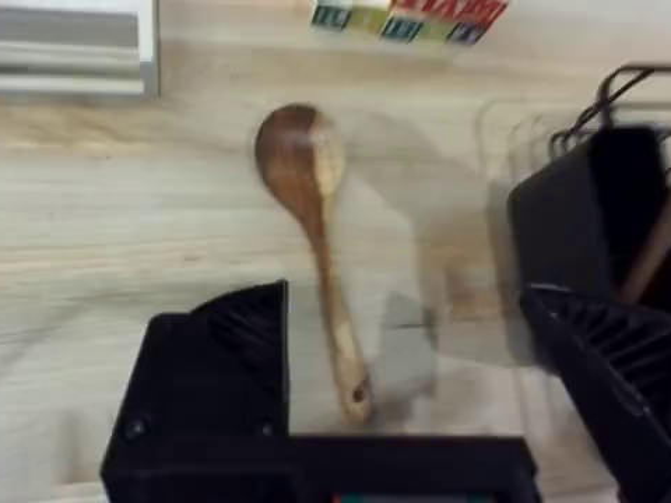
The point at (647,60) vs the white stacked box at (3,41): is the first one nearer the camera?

No.

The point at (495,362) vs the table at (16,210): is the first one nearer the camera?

No.

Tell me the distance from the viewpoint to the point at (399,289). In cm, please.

I'd say 40.9 cm.

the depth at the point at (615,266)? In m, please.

It's about 0.375 m away.

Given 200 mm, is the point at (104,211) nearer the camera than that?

No.

